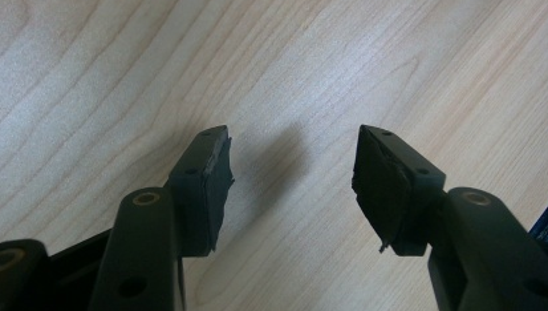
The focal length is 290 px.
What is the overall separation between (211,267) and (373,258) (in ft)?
0.26

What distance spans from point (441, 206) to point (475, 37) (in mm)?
122

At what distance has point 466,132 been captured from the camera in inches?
5.95

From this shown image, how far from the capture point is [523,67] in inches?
6.17

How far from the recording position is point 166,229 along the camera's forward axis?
62mm

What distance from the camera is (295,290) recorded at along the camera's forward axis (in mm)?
135

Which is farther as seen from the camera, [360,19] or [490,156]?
[490,156]

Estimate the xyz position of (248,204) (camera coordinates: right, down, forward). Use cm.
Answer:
(-1.1, 2.1, 12.6)

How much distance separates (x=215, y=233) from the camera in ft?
0.28

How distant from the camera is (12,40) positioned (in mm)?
100

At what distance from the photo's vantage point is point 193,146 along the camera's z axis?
0.292 feet

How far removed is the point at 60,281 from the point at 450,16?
18.4 centimetres

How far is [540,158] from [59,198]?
0.24 meters

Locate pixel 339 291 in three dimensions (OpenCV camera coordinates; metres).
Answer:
(0.032, 0.067, 0.141)

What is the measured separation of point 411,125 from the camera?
14.3cm

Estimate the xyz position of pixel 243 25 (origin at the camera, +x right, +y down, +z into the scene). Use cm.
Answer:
(-1.3, -5.3, 11.9)

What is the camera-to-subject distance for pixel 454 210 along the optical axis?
66 mm

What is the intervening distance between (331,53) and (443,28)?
0.06 m

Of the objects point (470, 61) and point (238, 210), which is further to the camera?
point (470, 61)

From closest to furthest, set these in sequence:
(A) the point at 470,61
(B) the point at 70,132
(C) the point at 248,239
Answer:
(B) the point at 70,132 < (C) the point at 248,239 < (A) the point at 470,61

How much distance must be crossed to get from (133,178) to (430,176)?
10.4cm

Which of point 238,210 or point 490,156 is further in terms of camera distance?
point 490,156

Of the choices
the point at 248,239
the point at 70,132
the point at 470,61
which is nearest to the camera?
the point at 70,132
